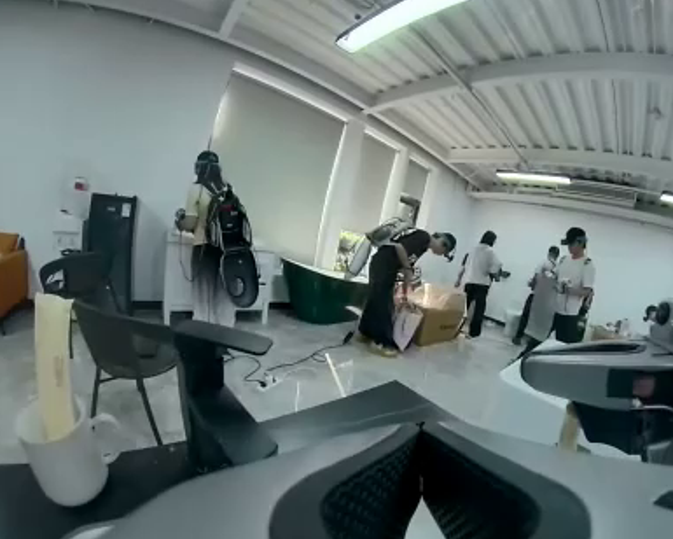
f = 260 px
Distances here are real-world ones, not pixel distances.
Between point <228, 420> and point <462, 156>, what's the distance?
4.58 meters

If I'm looking through this camera, how far away is point <385, 203>?
4.06 meters

Quick one: depth of point <612, 212>?
2.60 meters

What is the depth value of point <376, 116>?
3.31 meters

Find the distance between point <228, 420> and the camera.
0.24 meters

What's the range from the camera to point <462, 156>?
3.80 meters

